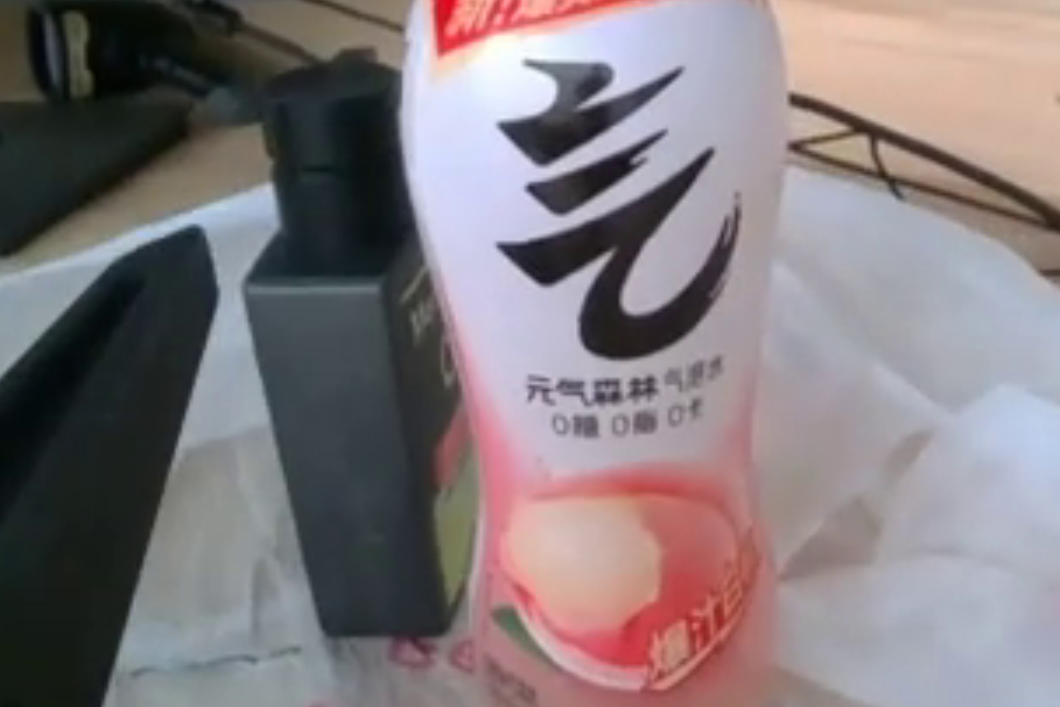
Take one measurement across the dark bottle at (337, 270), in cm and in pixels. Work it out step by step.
True size ~ 13.9 cm
Edge pixels: (297, 72), (411, 635)
Apparent size = sqrt((411 - 297)**2 + (635 - 72)**2) = 574 px
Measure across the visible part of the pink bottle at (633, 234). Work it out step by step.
True size ~ 5.7 cm
Edge pixels: (425, 234), (771, 234)
Apparent size = 771 - 425 = 346 px
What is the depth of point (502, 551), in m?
0.22
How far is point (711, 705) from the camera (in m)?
0.23
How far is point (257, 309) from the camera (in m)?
0.25
